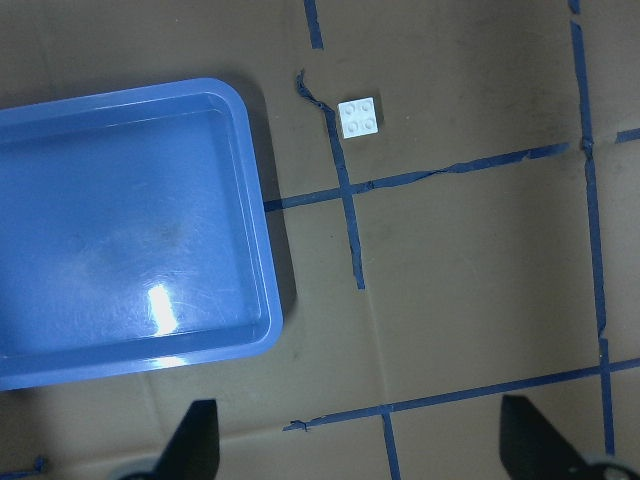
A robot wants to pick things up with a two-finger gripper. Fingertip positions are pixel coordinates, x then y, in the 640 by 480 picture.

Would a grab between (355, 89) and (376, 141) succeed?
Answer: Yes

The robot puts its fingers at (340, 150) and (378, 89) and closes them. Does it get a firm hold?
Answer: Yes

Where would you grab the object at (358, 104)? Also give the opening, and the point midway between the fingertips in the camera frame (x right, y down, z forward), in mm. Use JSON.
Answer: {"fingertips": [[329, 123], [384, 113]], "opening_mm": 53, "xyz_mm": [29, -112, 439]}

